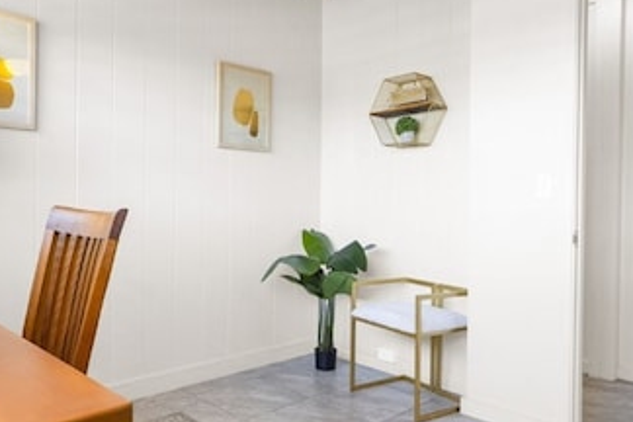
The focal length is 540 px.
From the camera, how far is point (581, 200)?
2525 millimetres

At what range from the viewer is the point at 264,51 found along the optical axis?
143 inches

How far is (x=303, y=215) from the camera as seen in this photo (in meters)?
3.89

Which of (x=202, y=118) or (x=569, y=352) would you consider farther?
(x=202, y=118)

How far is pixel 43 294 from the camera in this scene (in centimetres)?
153

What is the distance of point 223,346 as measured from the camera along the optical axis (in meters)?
3.45

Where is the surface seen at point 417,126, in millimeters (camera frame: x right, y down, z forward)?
(590, -506, 3278)

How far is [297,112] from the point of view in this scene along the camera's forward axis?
151 inches

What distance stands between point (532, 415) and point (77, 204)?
2.52 metres

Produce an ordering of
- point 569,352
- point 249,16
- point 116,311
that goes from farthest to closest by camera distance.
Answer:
point 249,16, point 116,311, point 569,352

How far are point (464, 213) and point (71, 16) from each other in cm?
239

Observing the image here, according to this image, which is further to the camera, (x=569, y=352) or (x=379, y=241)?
(x=379, y=241)

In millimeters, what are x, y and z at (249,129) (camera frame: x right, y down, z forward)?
(-450, -530, 3546)

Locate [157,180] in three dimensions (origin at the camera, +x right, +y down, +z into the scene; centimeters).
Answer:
(-94, -18, 315)

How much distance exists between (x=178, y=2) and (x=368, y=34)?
1247 millimetres

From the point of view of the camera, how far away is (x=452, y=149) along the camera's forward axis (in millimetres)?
3190

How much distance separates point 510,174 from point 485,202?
0.19 metres

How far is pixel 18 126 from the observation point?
8.59 feet

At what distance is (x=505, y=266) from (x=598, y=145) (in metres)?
1.40

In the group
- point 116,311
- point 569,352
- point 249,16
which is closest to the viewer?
point 569,352

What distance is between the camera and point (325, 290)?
334cm

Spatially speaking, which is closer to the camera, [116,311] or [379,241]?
[116,311]

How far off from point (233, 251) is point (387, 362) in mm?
1221
